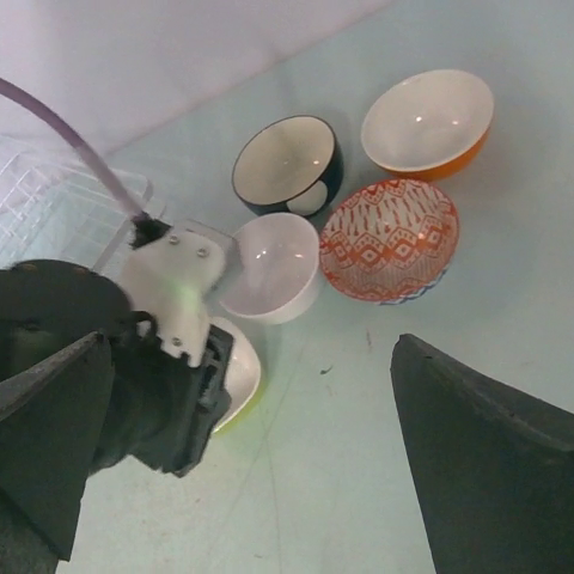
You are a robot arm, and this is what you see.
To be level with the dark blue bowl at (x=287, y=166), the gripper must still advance 14.6 inches.
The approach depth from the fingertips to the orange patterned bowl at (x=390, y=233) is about 9.9 inches.
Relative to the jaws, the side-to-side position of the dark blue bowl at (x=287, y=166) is 1.5 inches right.
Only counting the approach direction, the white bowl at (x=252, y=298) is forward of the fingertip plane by 9.3 inches.
